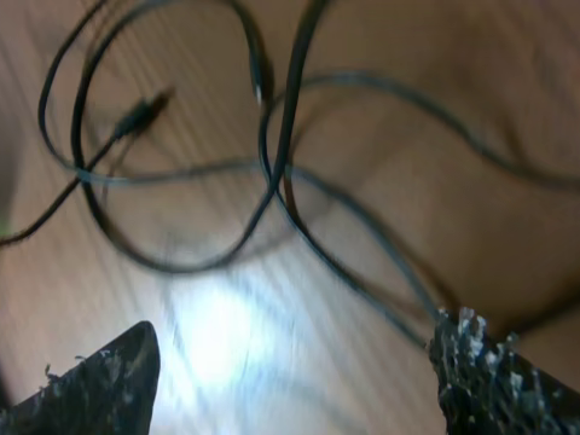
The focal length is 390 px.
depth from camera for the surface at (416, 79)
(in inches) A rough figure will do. 9 inches
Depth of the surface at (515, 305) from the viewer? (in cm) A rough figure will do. 19 centimeters
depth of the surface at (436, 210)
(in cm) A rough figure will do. 21 centimeters
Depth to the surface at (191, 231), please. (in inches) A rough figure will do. 10 inches
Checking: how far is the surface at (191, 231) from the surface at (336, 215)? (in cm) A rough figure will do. 9 centimeters
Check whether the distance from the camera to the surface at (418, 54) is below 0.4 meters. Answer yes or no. yes
